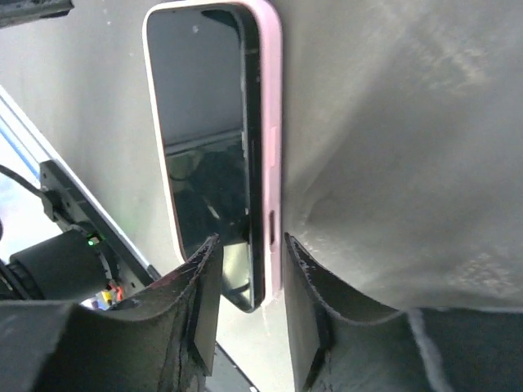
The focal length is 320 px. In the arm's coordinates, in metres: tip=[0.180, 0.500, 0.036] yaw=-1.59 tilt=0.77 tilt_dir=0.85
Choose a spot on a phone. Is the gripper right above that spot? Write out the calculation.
Phone: at (213, 52)
Spot straight below the gripper: (260, 237)
Gap right in the image ≈ -0.021 m
Gap up in the image ≈ 0.081 m
Image right, in the arm's axes = (cos(yaw), sin(yaw)) = (cos(-1.59), sin(-1.59)) = (-0.019, -1.000)
Image up, in the arm's axes = (-sin(yaw), cos(yaw)) = (1.000, -0.019)
Move = gap right · image right + gap up · image up = -0.021 · (-0.019, -1.000) + 0.081 · (1.000, -0.019) = (0.081, 0.019) m
Goal = tip + move = (0.180, 0.500) + (0.081, 0.019) = (0.261, 0.519) m
Length of the move = √(0.081² + 0.019²) = 0.083 m
Lined up (within 0.02 m)? 0.083 ≥ 0.02, so no
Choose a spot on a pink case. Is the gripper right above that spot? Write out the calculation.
Pink case: at (270, 28)
Spot straight below the gripper: (260, 237)
Gap right in the image ≈ 0.002 m
Gap up in the image ≈ 0.089 m
Image right, in the arm's axes = (cos(yaw), sin(yaw)) = (cos(-1.59), sin(-1.59)) = (-0.019, -1.000)
Image up, in the arm's axes = (-sin(yaw), cos(yaw)) = (1.000, -0.019)
Move = gap right · image right + gap up · image up = 0.002 · (-0.019, -1.000) + 0.089 · (1.000, -0.019) = (0.089, -0.004) m
Goal = tip + move = (0.180, 0.500) + (0.089, -0.004) = (0.269, 0.496) m
Length of the move = √(0.089² + (-0.004)²) = 0.089 m
Lined up (within 0.02 m)? 0.089 ≥ 0.02, so no
